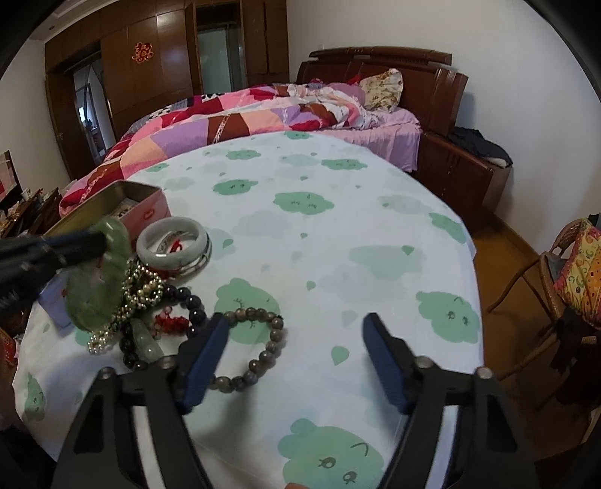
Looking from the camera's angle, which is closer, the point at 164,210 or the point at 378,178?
the point at 164,210

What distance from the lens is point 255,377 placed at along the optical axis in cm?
12.2

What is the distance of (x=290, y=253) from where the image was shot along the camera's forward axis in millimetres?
206

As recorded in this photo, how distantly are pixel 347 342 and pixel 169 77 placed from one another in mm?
3475

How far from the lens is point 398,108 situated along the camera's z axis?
1.175 m

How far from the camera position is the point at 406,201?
0.248m

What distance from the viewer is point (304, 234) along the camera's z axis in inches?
8.82

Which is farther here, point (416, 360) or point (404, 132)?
point (404, 132)

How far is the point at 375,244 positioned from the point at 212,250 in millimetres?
157

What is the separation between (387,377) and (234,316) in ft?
0.374

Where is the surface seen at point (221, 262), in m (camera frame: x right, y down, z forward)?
(-0.066, 0.005, 0.204)

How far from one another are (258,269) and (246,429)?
0.127 metres

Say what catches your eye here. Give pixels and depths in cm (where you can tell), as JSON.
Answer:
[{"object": "brown bead bracelet", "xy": [263, 350]}, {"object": "dark bead bracelet", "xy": [192, 305]}, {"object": "patchwork quilt", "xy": [240, 116], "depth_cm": 88.1}, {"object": "cushioned chair", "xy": [579, 270]}]

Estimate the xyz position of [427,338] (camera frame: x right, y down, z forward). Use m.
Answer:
(0.090, 0.055, 0.128)

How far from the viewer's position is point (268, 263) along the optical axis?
0.200 meters

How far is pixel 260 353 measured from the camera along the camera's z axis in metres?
0.131

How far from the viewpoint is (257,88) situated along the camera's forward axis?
1.140 m

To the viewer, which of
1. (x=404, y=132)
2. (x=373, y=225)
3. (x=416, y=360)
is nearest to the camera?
(x=416, y=360)
